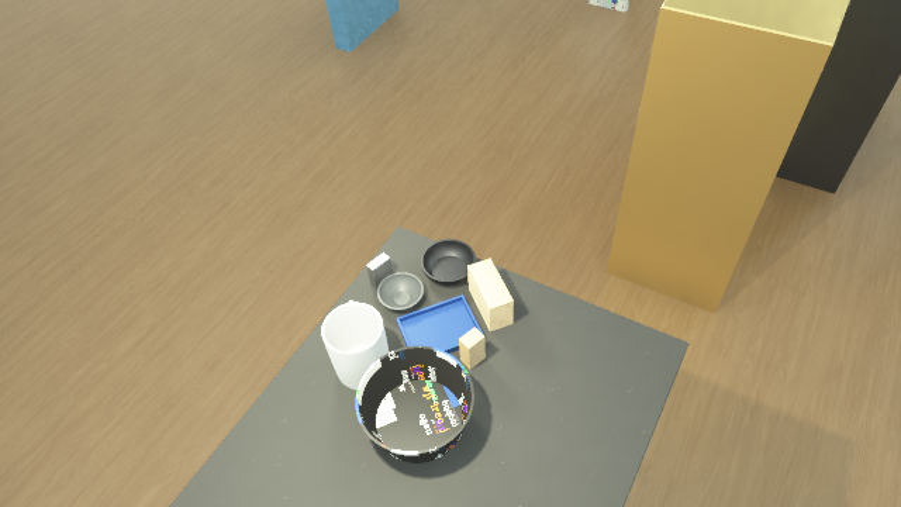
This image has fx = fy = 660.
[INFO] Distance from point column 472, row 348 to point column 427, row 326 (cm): 13 centimetres
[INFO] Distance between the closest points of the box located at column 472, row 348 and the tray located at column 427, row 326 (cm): 1 centimetre
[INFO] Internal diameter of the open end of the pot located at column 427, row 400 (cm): 18 centimetres
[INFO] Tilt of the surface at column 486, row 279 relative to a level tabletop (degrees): 1 deg
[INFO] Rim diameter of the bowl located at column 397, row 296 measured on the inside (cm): 8 centimetres
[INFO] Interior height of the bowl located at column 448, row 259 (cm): 3 centimetres
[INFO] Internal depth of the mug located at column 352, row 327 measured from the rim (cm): 12 centimetres
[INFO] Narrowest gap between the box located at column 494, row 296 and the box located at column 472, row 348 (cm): 4 centimetres
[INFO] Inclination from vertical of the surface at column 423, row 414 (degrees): 90 deg
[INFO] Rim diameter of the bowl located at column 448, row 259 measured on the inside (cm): 10 centimetres
